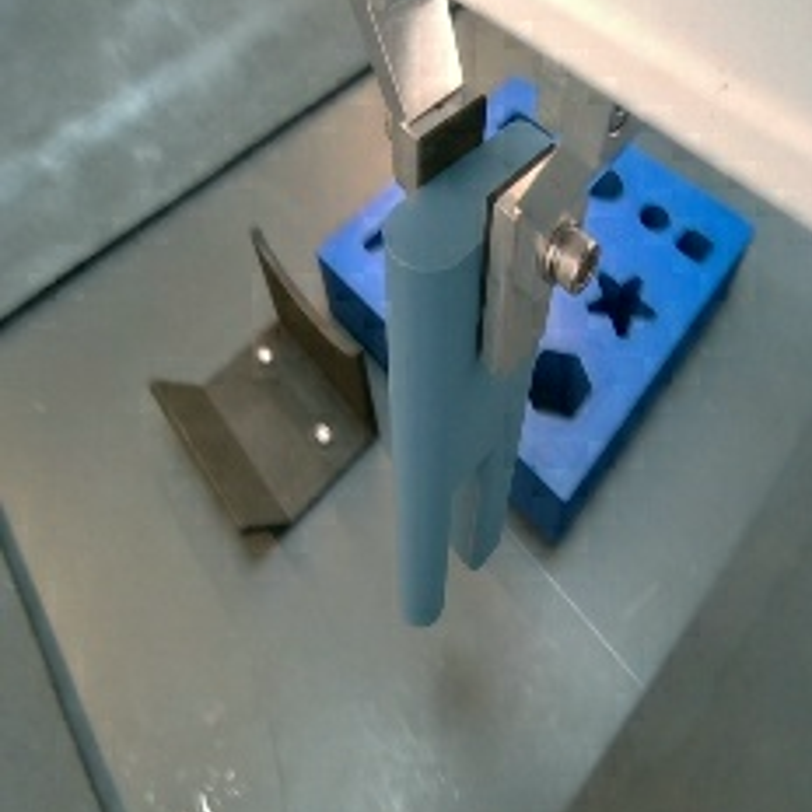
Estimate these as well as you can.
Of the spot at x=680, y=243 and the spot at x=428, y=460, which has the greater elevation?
The spot at x=428, y=460.

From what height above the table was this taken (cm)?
32.8 centimeters.

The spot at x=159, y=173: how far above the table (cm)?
2.1 centimeters.

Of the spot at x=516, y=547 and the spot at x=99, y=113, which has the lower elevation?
The spot at x=516, y=547.

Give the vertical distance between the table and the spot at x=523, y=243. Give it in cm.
24.9 centimeters.

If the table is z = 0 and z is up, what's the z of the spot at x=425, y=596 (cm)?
11.5 centimeters.

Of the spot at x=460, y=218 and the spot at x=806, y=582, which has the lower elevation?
The spot at x=806, y=582.

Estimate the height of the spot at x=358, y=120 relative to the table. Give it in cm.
0.0 centimeters.

